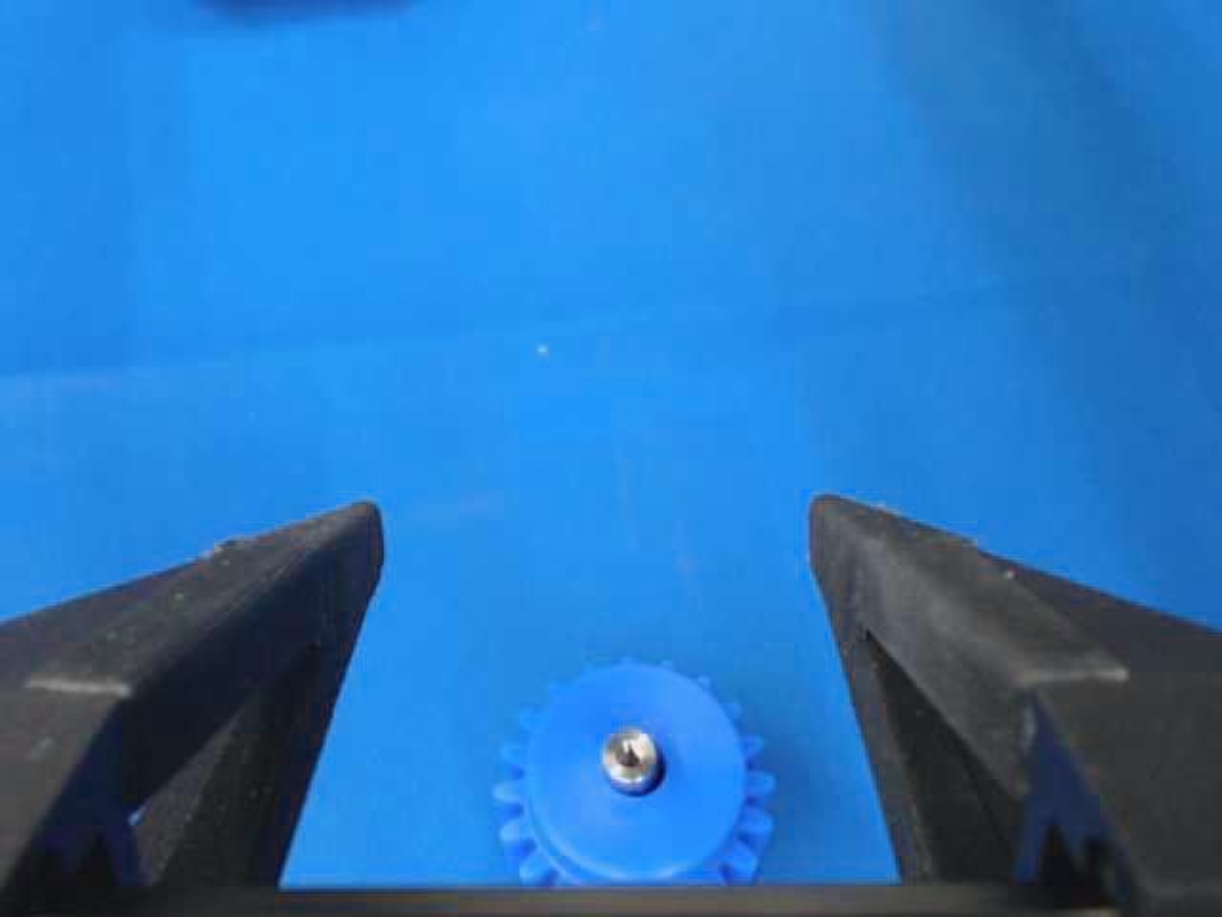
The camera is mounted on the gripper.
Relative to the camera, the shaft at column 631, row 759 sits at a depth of 27.0 centimeters.
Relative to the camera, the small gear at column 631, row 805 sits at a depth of 26.7 centimeters.
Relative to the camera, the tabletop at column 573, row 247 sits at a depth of 41.4 centimeters.
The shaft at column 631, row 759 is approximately 1.3 centimeters in width.
